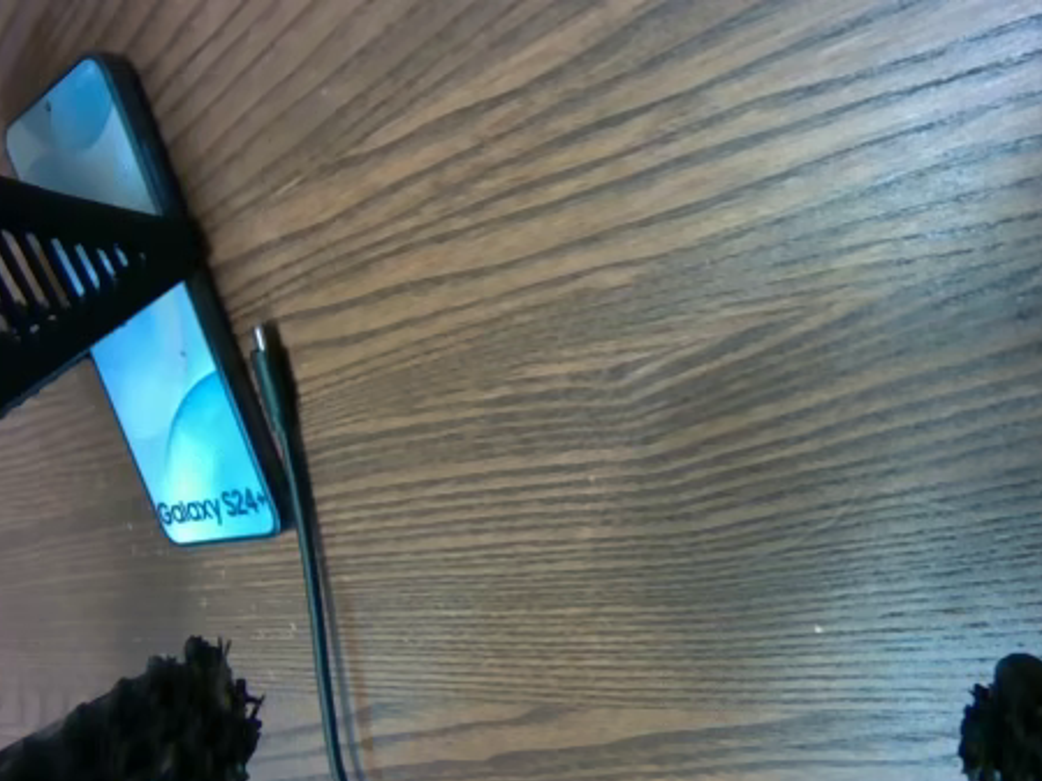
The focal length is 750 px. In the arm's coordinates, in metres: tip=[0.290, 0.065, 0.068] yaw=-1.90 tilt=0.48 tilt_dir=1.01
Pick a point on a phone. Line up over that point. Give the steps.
Phone: pixel (84, 147)
Going straight down, the gripper lands at: (792, 475)
Offset right in the image: about -0.228 m
Offset up in the image: about 0.068 m
Image right, in the arm's axes = (cos(yaw), sin(yaw)) = (cos(-1.90), sin(-1.90)) = (-0.323, -0.946)
Image up, in the arm's axes = (-sin(yaw), cos(yaw)) = (0.946, -0.323)
Move = offset right * image right + offset up * image up = -0.228 * (-0.323, -0.946) + 0.068 * (0.946, -0.323) = (0.138, 0.194) m
Goal = tip + move = (0.290, 0.065) + (0.138, 0.194) = (0.428, 0.259) m
Distance to move = sqrt(0.138^2 + 0.194^2) = 0.238 m
Lined up to begin with (within 0.02 m)? 0.238 >= 0.02, so no
